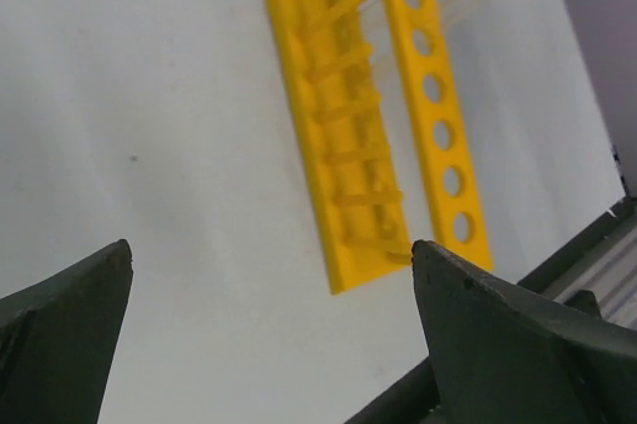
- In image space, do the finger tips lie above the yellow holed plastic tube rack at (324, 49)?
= no
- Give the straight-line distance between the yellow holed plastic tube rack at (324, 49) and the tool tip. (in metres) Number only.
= 0.257
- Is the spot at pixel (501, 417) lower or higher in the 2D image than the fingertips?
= lower
